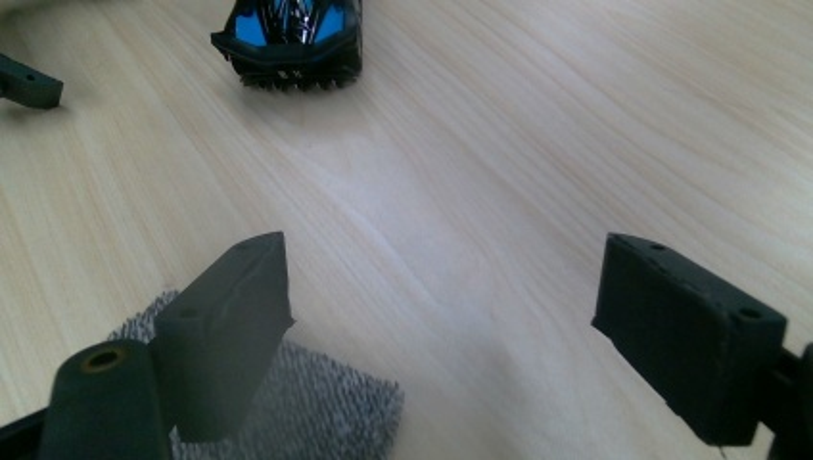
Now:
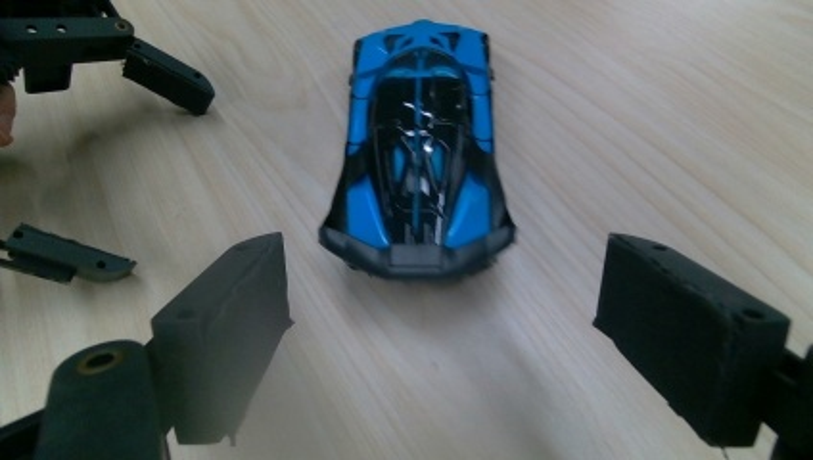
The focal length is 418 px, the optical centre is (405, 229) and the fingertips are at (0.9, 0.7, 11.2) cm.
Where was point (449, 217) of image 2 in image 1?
[313, 30]
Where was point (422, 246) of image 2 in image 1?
[290, 44]
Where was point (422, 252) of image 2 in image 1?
[290, 48]
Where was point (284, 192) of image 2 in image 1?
[194, 45]
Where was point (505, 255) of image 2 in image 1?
[368, 76]
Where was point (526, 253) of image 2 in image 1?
[383, 73]
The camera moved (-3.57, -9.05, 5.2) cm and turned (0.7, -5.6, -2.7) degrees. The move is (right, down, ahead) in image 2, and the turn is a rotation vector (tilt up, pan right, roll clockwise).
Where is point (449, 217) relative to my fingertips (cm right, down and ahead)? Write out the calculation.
Match in image 1: (313, 30)
Lens distortion: small
Without the rotation = (313, 30) rotated by (-0.7, 5.6, 2.7) degrees = (365, 36)
Parallax in y = 36 - 217 = -181 px
Pixels from centre = 36 - 229 = -193 px
Depth = (focal length * move down - pixels from centre * move ahead) / parallax = (418 * (-9.05) - (-193) * 5.2) / (-181) = (-3782.9 - (-1003.6)) / (-181) = -2779.3 / (-181) = 15.4 cm
Right of the camera = (x - centre x) * depth / focal length = (449 - 405) * 15.4 / 418 = 1.6 cm
Down from the camera = (y - centre y) * depth / focal length = (217 - 229) * 15.4 / 418 = -0.4 cm
Offset = (right, down, depth) - fingertips = (1.6, -0.4, 15.4) - (0.9, 0.7, 11.2) = (0.7, -1.1, 4.2) cm
Between the fingers? no
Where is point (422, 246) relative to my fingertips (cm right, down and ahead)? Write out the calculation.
Match in image 1: (290, 44)
Lens distortion: small
Without the rotation = (290, 44) rotated by (-0.7, 5.6, 2.7) degrees = (342, 50)
Parallax in y = 50 - 246 = -196 px
Pixels from centre = 50 - 229 = -179 px
Depth = (focal length * move down - pixels from centre * move ahead) / parallax = (418 * (-9.05) - (-179) * 5.2) / (-196) = (-3782.9 - (-930.8)) / (-196) = -2852.1 / (-196) = 14.6 cm
Right of the camera = (x - centre x) * depth / focal length = (422 - 405) * 14.6 / 418 = 0.6 cm
Down from the camera = (y - centre y) * depth / focal length = (246 - 229) * 14.6 / 418 = 0.6 cm
Offset = (right, down, depth) - fingertips = (0.6, 0.6, 14.6) - (0.9, 0.7, 11.2) = (-0.3, -0.1, 3.4) cm
Between the fingers? no
